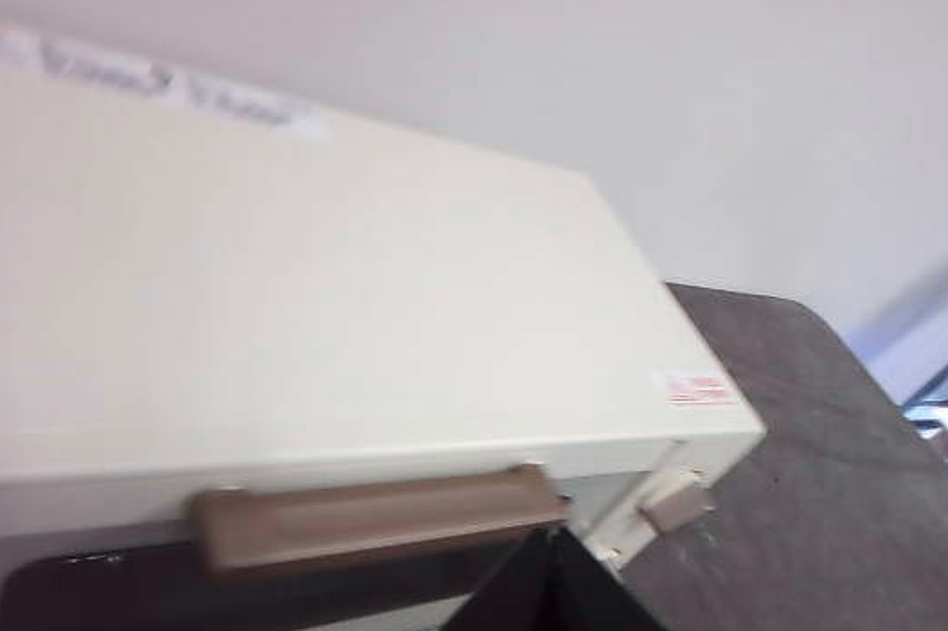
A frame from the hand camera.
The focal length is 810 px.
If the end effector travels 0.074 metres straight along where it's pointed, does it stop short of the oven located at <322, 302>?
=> yes
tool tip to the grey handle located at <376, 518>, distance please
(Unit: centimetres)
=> roughly 14.9 centimetres
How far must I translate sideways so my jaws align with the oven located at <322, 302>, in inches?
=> 3.3 inches to the left
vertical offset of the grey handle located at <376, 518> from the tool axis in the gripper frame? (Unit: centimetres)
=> 5.9 centimetres down
